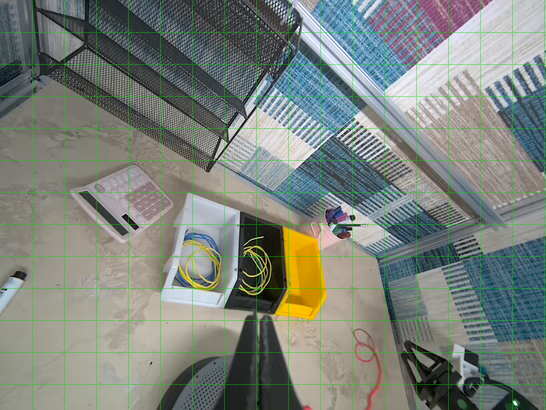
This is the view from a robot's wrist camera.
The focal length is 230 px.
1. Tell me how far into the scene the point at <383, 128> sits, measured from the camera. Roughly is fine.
0.57m
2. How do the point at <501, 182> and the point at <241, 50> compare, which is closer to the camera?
the point at <241, 50>
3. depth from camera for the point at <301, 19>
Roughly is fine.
0.37m
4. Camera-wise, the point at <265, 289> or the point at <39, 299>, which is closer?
the point at <39, 299>
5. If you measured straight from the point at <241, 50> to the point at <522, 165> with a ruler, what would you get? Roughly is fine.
0.73m
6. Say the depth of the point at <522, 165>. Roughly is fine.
0.61m
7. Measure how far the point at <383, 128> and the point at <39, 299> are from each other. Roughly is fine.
0.72m
